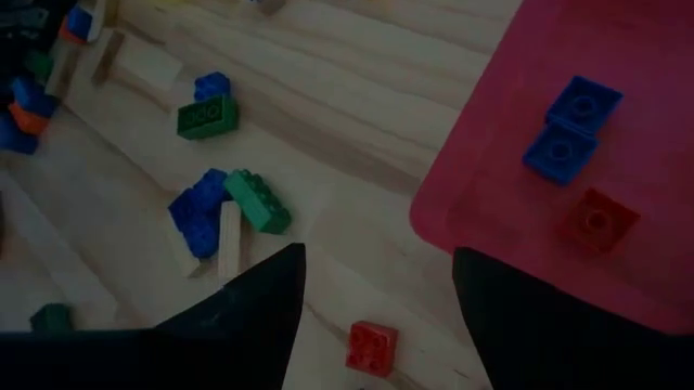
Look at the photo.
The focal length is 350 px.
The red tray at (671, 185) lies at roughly 0.221m from the camera.
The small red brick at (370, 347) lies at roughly 0.259m from the camera.
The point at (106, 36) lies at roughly 0.482m from the camera.
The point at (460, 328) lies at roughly 0.254m from the camera.
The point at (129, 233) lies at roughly 0.408m from the camera.
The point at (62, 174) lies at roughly 0.484m from the camera.
